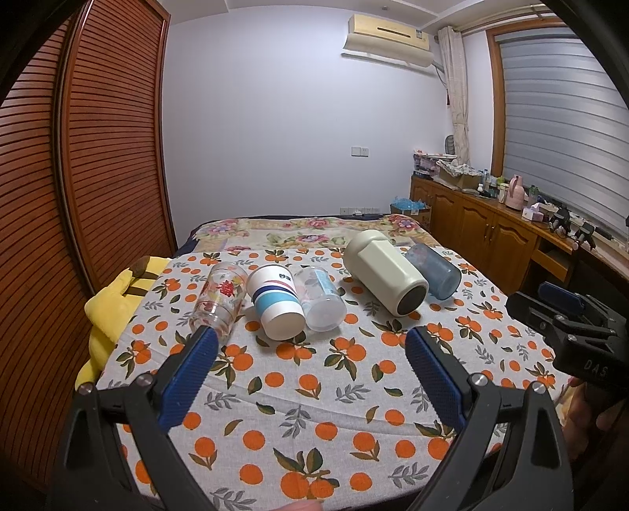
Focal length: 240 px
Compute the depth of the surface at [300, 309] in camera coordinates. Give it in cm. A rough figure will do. about 28 cm
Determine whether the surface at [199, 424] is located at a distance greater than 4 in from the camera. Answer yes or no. yes
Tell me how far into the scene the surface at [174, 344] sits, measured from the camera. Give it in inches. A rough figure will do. about 11 in
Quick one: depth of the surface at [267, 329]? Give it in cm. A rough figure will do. about 27 cm
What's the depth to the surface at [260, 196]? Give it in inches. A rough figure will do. about 86 in
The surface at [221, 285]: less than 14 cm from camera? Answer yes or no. no
